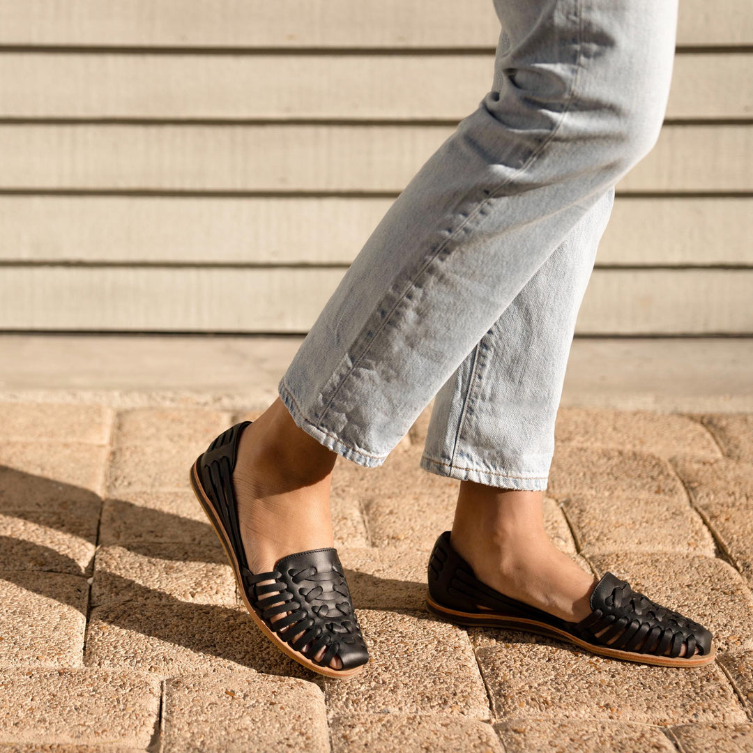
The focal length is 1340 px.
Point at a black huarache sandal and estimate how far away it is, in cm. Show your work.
Location: (607, 614)
Endpoints: (429, 583), (715, 648)
Size in pixels = √((715 - 429)² + (648 - 583)²) = 293 px
Real size ≈ 25.0 cm
Depth = focal length · real size / size in pixels = 1340 · 25.0 / 293 = 114.3 cm
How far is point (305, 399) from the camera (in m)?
1.054
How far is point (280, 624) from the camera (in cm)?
108.0
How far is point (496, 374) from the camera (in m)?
1.132
